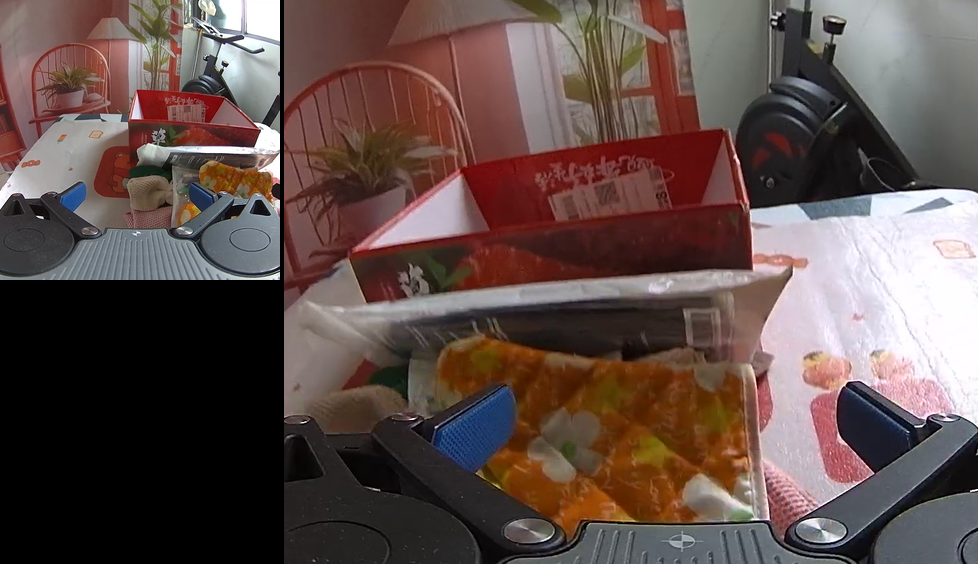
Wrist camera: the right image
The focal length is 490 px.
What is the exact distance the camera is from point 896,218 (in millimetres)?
527

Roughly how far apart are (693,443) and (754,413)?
0.105ft

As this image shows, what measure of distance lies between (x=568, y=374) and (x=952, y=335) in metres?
0.29

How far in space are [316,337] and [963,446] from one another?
2.072ft

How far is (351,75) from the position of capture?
2.459 ft

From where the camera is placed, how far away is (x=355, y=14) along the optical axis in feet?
2.31

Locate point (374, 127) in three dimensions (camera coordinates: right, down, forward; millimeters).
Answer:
(-486, -282, 809)

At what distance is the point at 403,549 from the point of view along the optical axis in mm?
51

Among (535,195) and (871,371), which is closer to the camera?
(871,371)

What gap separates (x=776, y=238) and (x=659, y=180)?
144 mm

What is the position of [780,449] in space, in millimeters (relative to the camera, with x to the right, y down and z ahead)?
(89, 103, 281)

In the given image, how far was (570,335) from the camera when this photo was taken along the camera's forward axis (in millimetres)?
269

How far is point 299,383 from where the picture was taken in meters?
0.43

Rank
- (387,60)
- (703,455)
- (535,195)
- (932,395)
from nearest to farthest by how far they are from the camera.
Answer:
(703,455) < (932,395) < (535,195) < (387,60)

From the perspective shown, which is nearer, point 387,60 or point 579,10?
point 387,60

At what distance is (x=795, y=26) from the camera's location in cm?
100.6

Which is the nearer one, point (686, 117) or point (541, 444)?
point (541, 444)

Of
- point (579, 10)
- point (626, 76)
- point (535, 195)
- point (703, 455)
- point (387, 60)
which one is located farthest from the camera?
point (626, 76)

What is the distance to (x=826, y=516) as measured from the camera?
0.195 ft

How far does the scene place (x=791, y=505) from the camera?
0.726ft

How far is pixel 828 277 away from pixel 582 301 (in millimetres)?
285

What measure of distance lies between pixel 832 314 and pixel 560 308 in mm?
246

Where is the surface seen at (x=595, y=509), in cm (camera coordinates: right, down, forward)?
(-1.8, 10.3, 20.9)
